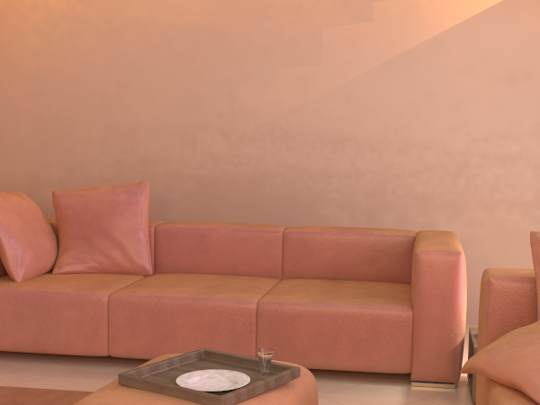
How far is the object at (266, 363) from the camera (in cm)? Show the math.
Edges: (265, 348), (265, 375)
Actual size ~ 9.3 cm
Size in pixels = 375 - 348 = 27 px
Focal length ~ 800 px
Distance from the camera = focal length * actual size / size in pixels = 800 * 9.3 / 27 = 275.6 cm
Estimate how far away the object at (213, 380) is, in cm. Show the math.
Edges: (176, 382), (250, 378)
Actual size ~ 24.1 cm
Size in pixels = sqrt((250 - 176)**2 + (382 - 378)**2) = 74 px
Distance from the camera = focal length * actual size / size in pixels = 800 * 24.1 / 74 = 260.5 cm
